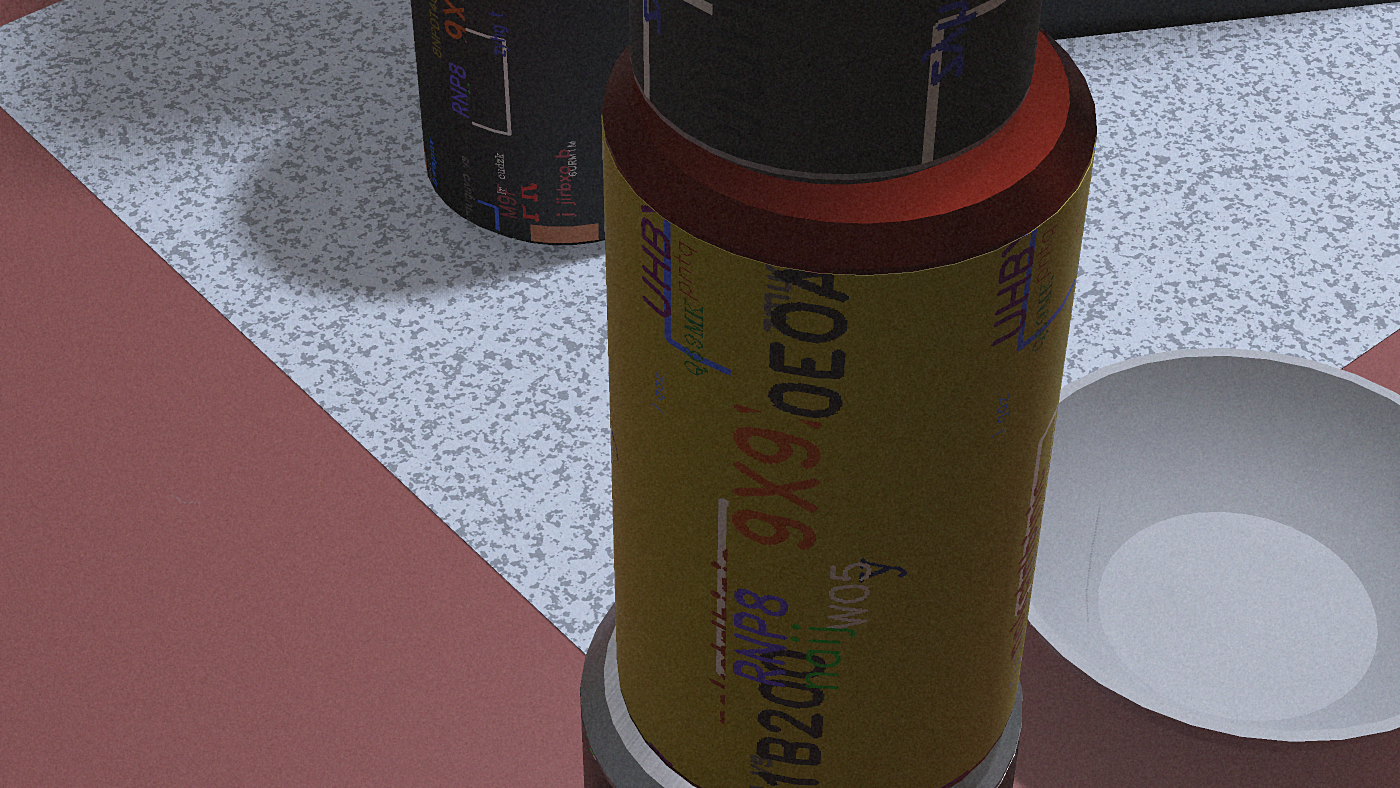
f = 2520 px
Input: Depth estimate for the can at (x=834, y=442), please. No need to be exact. Write numbers in words.
Output: Thirty-three centimetres.
Input: Tell me the distance from the viewpoint to point (x=466, y=128). No need to be exact. Write numbers in words.
Output: Sixty-nine centimetres.
Input: Okay, the bowl at (x=1228, y=547) versus point (x=1006, y=564): which one's closer to the camera?
Output: Point (x=1006, y=564).
Input: Point (x=427, y=120): more than 30 centimetres from the lens or not? (yes/no)
Output: Yes.
Input: How far does the camera sit from point (x=446, y=141)? No need to be exact. Write numbers in words.
Output: Seventy centimetres.
Input: In terms of distance from the camera, by what margin does point (x=1059, y=585) exceed point (x=605, y=763)? No need to be exact. Write numbers in words.
Output: Twenty centimetres.
Input: distance camera point (x=1304, y=593)
No need to be exact. Write numbers in words.
Output: Sixty-two centimetres.
